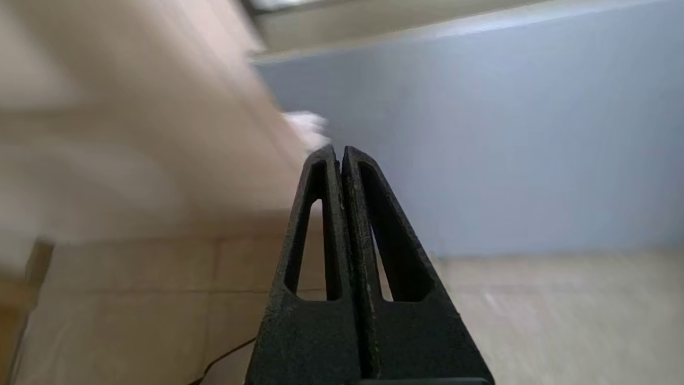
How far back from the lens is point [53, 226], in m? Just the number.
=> 1.231
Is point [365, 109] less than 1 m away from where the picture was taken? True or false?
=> true
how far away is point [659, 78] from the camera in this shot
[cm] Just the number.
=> 49.4
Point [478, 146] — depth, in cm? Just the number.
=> 62.4
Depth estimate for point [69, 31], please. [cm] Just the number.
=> 53.0
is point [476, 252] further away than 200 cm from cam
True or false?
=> false
